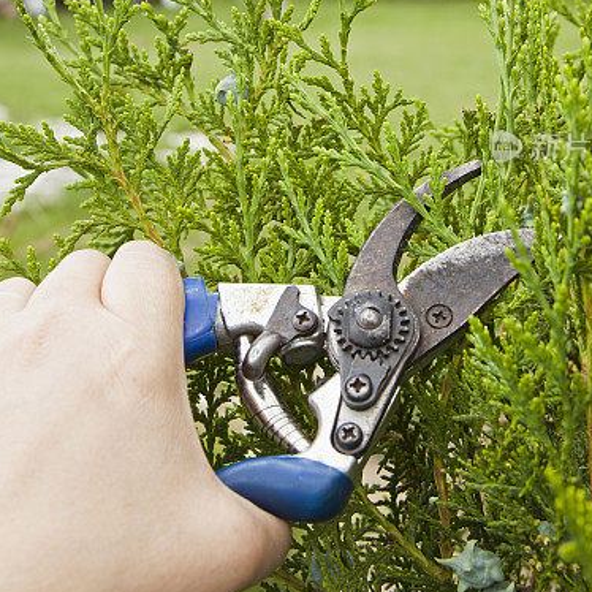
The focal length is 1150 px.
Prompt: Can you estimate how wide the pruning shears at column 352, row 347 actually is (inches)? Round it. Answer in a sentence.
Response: The breadth of the pruning shears at column 352, row 347 is about 3 in.

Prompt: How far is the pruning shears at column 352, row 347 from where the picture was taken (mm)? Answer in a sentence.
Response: The distance from the camera to the pruning shears at column 352, row 347 is 344 mm.

